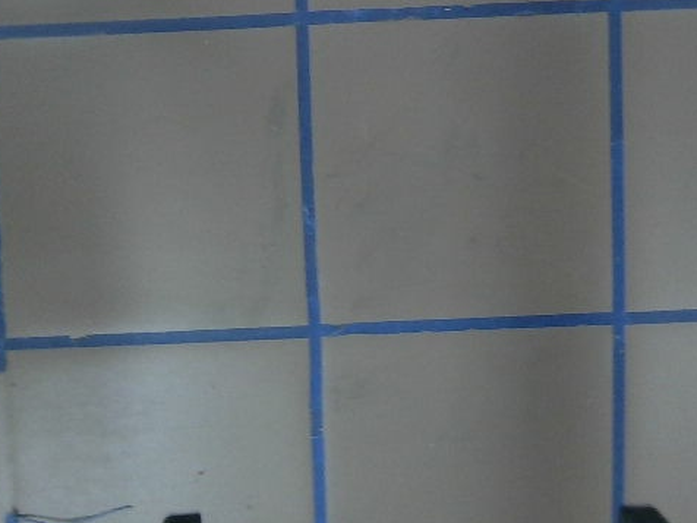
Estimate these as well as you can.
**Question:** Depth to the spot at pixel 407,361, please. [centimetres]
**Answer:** 53.4

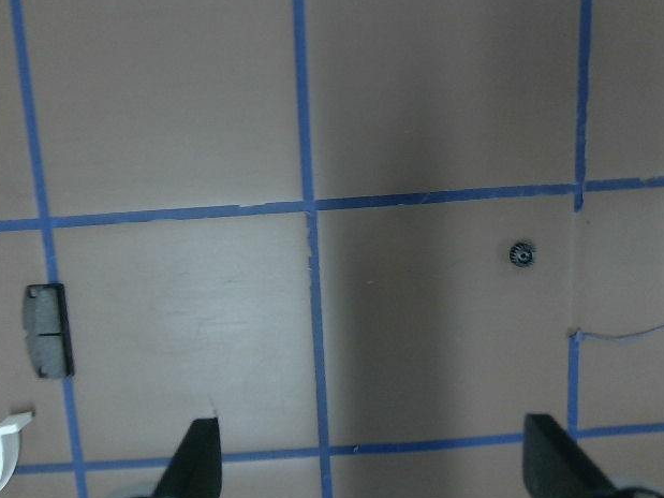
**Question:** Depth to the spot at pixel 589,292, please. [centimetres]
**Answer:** 46.5

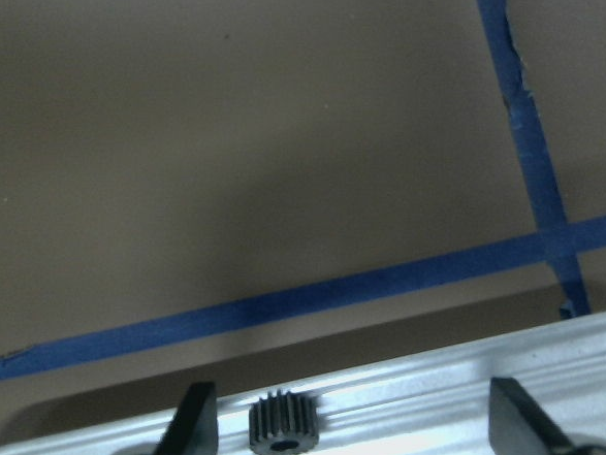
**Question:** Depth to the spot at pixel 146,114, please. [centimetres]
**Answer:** 18.1

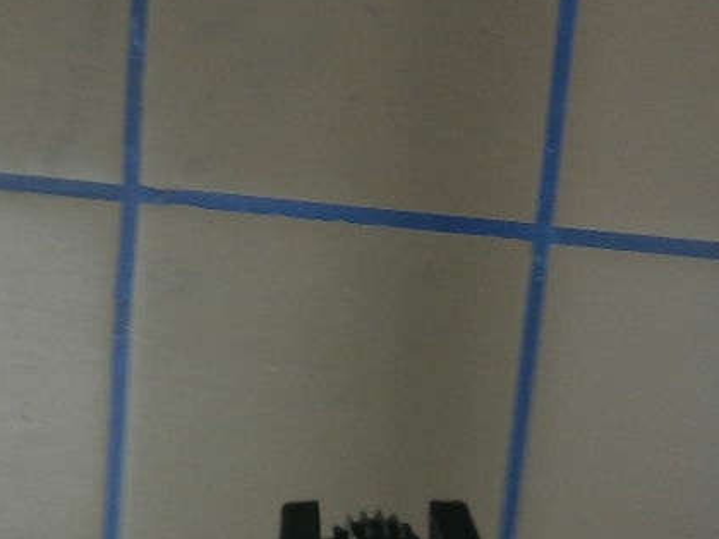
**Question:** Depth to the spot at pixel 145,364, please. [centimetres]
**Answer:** 47.1

